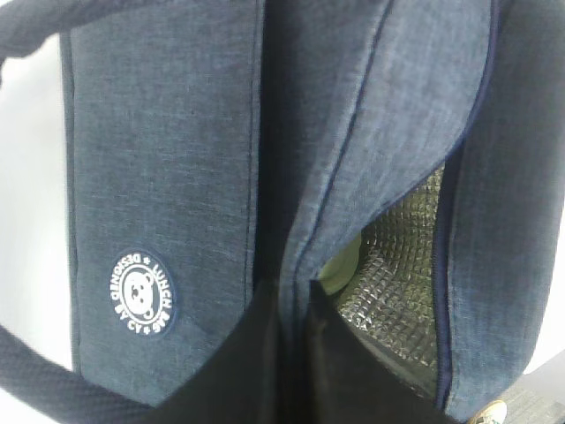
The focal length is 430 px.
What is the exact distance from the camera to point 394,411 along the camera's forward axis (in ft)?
0.20

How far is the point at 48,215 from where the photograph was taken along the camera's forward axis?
23.9cm

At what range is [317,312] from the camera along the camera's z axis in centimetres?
9.7

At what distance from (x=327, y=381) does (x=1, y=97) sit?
0.23 meters

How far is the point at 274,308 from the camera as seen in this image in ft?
0.33

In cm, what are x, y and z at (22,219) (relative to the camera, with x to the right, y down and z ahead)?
(-13.8, 1.2, 23.2)

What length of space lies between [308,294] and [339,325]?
0.054 feet

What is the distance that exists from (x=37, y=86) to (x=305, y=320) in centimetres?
20.7

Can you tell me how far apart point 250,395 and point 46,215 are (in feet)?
0.69

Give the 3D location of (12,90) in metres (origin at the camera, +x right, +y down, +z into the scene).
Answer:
(-0.138, -0.055, 0.224)

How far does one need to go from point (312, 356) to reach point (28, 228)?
209 mm

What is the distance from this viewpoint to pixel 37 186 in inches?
9.23

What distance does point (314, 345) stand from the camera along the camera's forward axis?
8.4 cm

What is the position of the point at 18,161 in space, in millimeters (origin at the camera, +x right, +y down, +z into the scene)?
(-137, -19, 229)

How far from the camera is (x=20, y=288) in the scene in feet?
0.77

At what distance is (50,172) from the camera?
9.35 inches

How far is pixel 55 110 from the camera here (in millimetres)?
236
